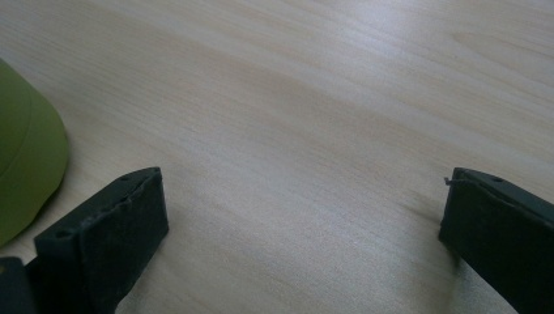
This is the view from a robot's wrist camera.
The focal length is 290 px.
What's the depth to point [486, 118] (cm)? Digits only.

11.8

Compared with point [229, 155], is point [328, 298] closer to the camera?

Yes

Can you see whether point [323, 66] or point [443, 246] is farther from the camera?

point [323, 66]

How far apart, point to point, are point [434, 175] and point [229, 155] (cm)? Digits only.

7.8

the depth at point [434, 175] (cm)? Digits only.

10.7

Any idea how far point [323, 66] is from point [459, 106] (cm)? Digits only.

6.1

